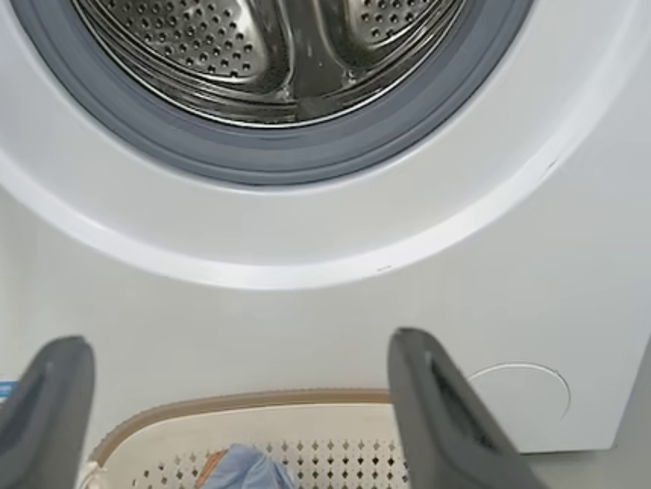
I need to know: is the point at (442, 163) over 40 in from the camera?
No.
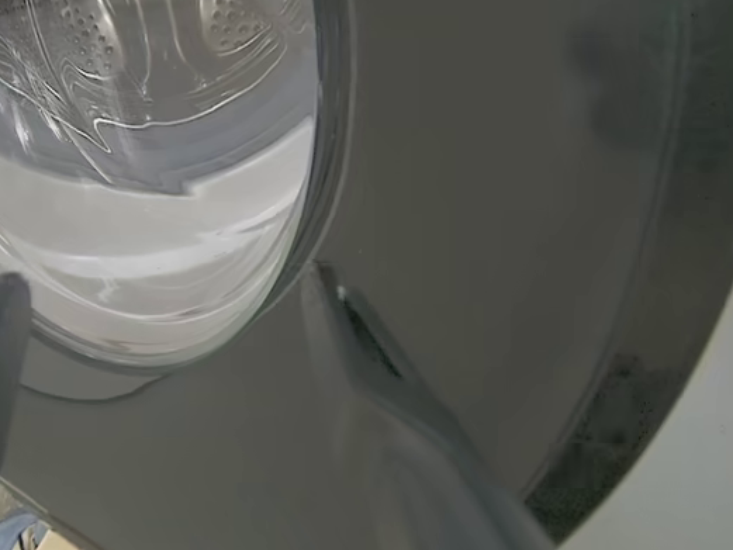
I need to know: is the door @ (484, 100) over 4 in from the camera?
Yes.
